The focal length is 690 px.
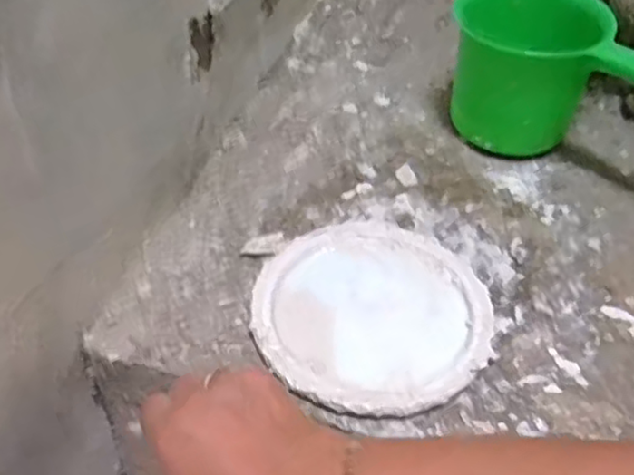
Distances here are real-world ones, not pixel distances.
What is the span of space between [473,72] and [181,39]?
0.867ft

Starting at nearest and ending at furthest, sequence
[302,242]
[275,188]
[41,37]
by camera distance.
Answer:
[41,37] < [302,242] < [275,188]

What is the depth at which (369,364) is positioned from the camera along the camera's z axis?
48.2 cm

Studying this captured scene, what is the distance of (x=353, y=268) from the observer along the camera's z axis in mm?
543

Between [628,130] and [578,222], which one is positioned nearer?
[578,222]

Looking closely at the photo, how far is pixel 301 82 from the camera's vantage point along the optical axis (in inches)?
29.14

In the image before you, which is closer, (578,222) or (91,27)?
(91,27)

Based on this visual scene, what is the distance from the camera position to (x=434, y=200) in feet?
2.017

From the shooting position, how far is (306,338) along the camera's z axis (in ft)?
1.619

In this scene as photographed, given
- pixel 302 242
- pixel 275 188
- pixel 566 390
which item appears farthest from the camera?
pixel 275 188

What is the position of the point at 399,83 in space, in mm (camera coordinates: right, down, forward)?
(89, -166, 737)

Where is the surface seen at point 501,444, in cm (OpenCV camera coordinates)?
(8.8, 9.9, 32.8)

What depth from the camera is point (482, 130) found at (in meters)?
0.650

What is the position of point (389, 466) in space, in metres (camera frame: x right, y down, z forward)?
(0.036, 0.113, 0.337)

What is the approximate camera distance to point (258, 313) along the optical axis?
507 mm

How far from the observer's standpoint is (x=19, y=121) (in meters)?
0.366

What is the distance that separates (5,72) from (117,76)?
0.098 m

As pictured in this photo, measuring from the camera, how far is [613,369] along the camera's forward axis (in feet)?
1.608

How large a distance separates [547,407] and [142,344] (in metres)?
0.285

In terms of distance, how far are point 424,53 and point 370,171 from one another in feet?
0.667

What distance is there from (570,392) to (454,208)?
19.5 centimetres

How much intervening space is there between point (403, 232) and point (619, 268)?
0.177 meters
